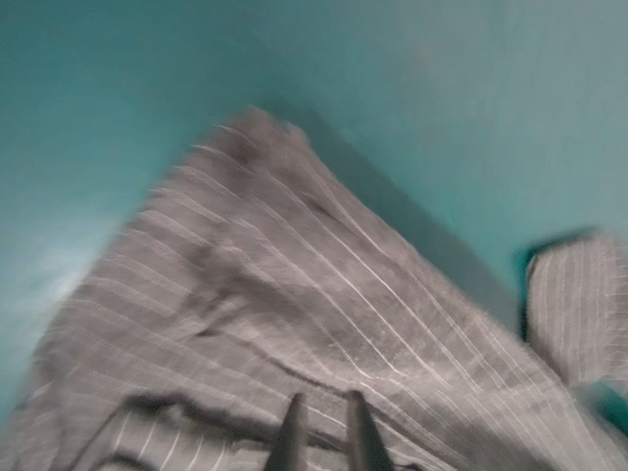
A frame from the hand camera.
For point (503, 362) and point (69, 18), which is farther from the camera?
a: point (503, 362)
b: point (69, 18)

a

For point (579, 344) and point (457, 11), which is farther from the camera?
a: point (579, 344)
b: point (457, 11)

a

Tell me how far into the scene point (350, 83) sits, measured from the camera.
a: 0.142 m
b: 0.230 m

a

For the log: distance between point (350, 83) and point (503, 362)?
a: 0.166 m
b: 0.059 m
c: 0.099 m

a

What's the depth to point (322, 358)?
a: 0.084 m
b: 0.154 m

b

